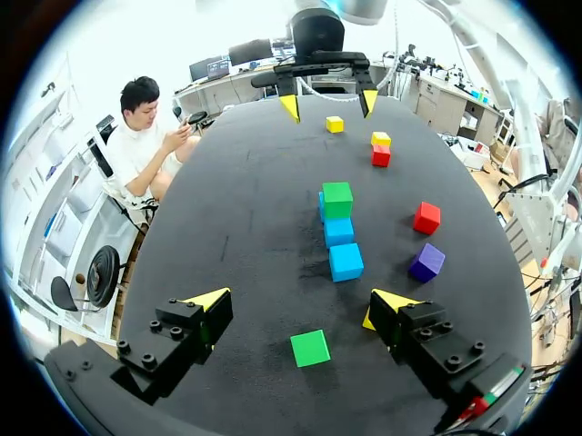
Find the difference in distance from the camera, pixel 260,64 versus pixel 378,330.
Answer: 1.815 meters
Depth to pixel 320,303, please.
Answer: 0.195 meters
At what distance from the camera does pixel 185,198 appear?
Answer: 0.318 meters
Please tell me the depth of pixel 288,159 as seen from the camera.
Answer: 0.353 meters
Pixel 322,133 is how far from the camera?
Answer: 0.405 meters
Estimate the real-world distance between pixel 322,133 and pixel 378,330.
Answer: 0.413 meters
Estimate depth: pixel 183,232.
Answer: 0.270 meters
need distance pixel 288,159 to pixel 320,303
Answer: 0.266 meters
